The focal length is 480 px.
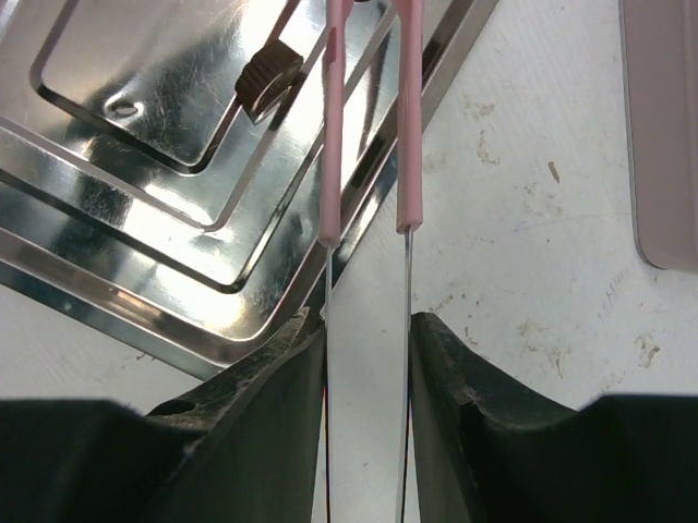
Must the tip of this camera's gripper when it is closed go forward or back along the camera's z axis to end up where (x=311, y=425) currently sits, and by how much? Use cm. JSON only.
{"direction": "back", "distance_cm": 4.2}

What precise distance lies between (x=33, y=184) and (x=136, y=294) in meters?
0.071

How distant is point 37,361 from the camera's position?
0.804ft

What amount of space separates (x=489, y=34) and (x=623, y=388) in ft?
0.714

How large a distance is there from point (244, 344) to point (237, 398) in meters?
0.178

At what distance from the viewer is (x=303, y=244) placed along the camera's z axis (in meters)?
0.248

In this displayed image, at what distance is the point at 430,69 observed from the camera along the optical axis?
0.236 meters

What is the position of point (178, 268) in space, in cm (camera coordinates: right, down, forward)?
(-8.6, 0.4, 24.5)

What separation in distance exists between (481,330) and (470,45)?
5.93 inches

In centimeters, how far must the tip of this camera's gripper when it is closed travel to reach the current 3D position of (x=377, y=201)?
10.5

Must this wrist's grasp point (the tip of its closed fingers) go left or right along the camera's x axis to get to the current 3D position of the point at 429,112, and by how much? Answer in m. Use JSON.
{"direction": "right", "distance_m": 0.035}

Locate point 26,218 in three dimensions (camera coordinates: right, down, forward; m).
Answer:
(-0.156, -0.021, 0.236)

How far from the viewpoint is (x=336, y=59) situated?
145 millimetres

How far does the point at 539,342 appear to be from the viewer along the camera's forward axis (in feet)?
0.871

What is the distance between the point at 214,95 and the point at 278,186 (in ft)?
0.177

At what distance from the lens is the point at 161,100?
0.235 meters

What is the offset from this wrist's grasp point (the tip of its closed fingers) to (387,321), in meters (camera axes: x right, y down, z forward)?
(0.016, 0.015, 0.108)

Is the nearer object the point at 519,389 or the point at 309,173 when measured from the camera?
the point at 519,389

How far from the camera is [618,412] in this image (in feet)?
0.106

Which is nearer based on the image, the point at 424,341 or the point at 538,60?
the point at 424,341

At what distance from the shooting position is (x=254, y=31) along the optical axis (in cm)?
23.4

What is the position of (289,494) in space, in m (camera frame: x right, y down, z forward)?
(-0.010, 0.040, 0.082)

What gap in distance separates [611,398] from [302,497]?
0.262 ft

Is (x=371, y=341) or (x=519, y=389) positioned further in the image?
(x=371, y=341)

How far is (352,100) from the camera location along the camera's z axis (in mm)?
241

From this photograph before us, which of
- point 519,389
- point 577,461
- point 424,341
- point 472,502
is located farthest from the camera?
point 424,341

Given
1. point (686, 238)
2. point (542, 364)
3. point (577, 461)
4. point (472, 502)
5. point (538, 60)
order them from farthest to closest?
point (542, 364) → point (538, 60) → point (686, 238) → point (472, 502) → point (577, 461)
